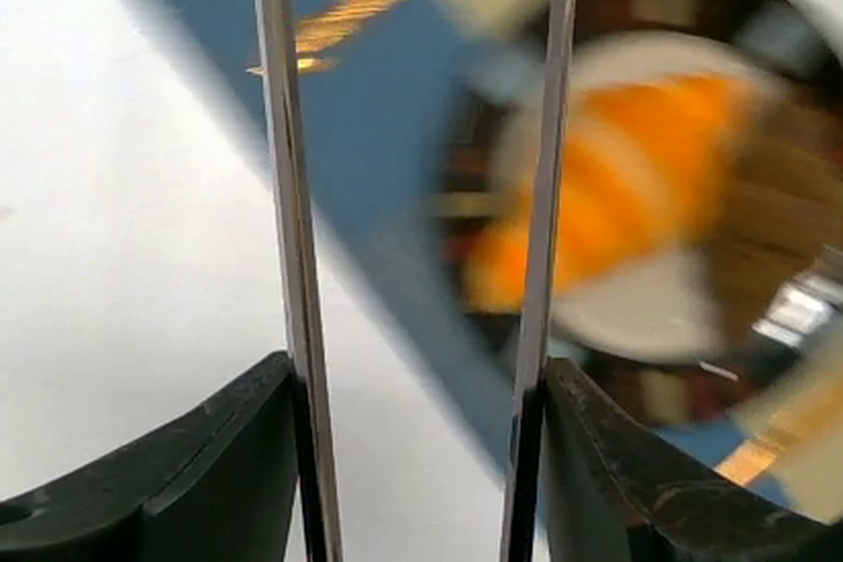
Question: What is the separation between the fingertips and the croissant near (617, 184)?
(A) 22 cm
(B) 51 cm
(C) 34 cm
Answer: A

